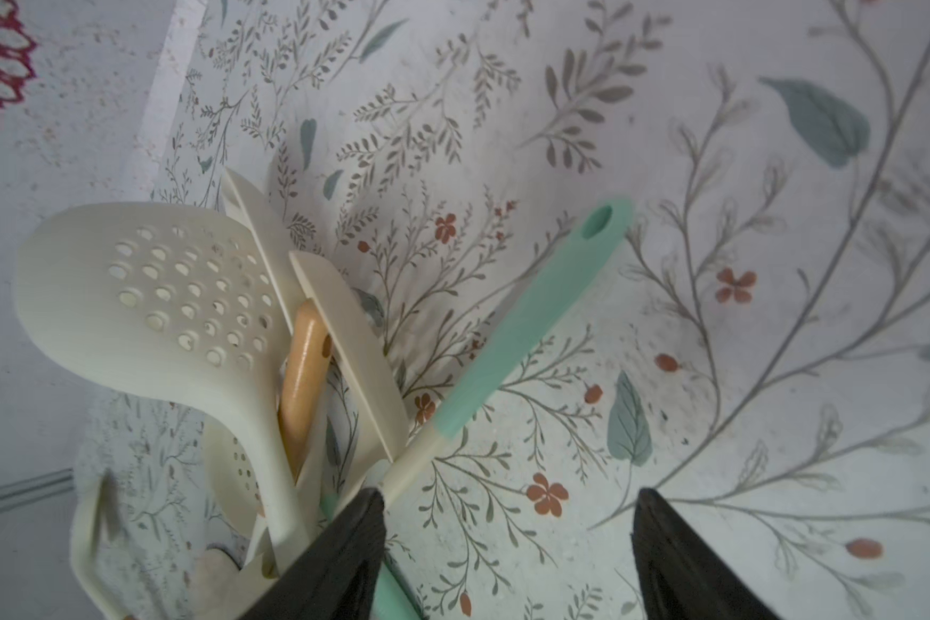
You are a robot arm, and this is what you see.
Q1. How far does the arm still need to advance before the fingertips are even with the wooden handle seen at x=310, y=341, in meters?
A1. 0.088

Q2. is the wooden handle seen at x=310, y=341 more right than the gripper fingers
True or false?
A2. false

